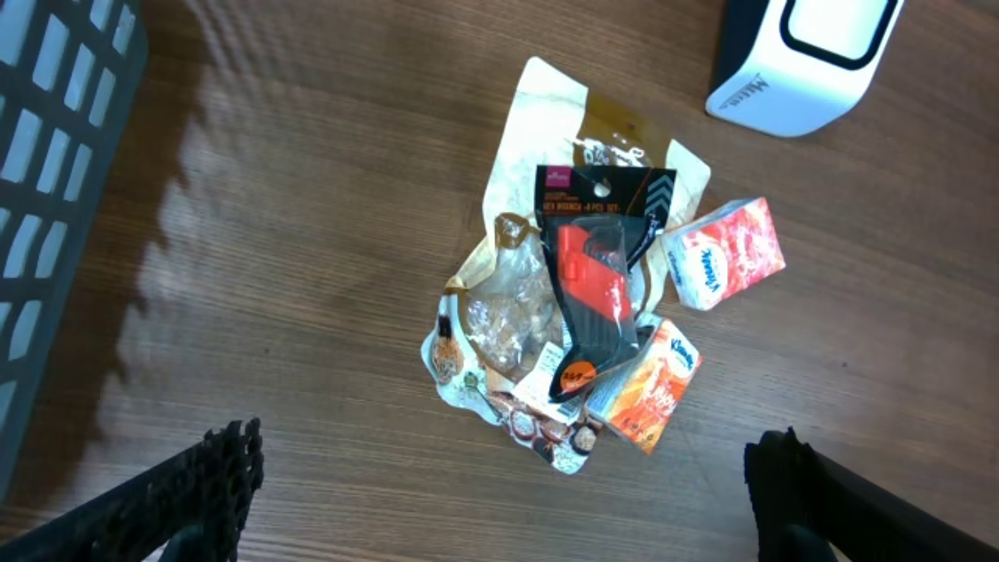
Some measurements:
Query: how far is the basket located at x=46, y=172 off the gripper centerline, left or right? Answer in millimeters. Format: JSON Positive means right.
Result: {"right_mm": -186}
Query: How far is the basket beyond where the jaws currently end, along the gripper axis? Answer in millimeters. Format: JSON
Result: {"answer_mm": 133}
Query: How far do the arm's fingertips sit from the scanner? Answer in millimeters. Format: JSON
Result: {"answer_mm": 331}
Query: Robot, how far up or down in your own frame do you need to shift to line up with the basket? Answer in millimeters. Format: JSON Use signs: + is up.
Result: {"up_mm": 22}
